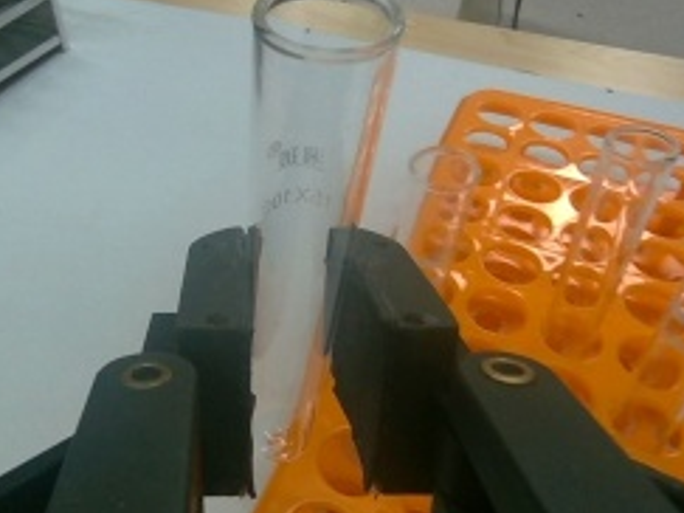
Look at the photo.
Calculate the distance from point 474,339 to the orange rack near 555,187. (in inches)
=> 3 in
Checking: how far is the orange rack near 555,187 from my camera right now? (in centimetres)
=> 25 cm
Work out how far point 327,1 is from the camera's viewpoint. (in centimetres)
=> 7 cm
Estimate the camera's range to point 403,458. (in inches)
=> 3 in
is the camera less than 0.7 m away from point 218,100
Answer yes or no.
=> yes
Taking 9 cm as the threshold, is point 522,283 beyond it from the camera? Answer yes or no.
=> yes
